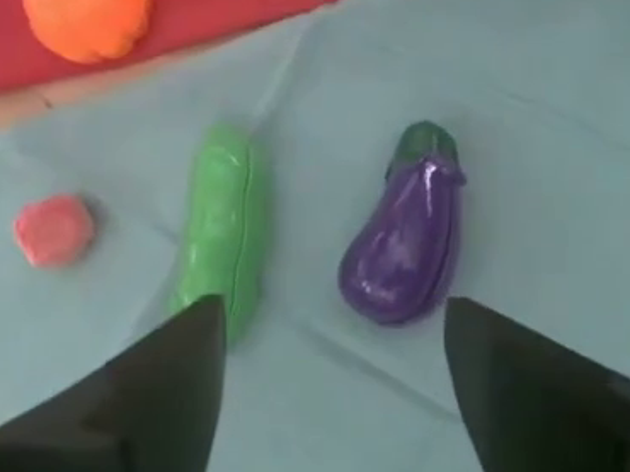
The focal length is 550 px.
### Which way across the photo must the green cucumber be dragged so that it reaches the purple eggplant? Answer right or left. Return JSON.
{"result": "right"}

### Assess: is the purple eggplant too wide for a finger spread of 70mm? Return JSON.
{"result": false}

